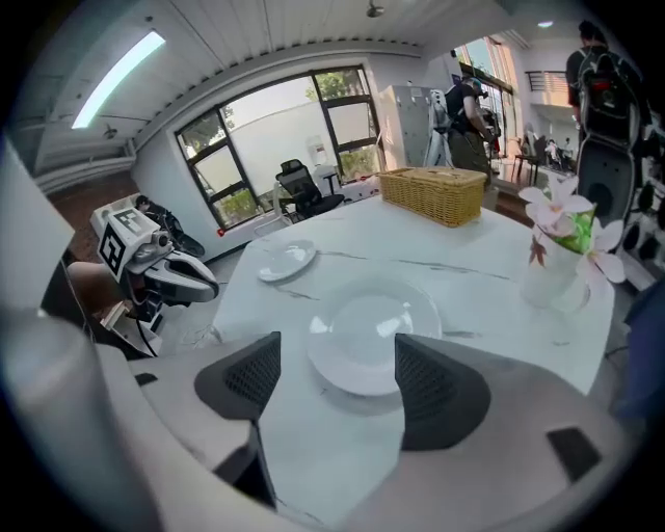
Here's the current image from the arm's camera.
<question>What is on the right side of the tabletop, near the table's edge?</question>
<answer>It is a pale container holding pink and white flowers.</answer>
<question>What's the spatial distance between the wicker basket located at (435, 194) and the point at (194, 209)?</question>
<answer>3.50 m</answer>
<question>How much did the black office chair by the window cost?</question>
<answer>The photo can't tell.</answer>
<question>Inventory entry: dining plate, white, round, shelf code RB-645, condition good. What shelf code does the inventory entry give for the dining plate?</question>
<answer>The entry gives the shelf code RB-645.</answer>
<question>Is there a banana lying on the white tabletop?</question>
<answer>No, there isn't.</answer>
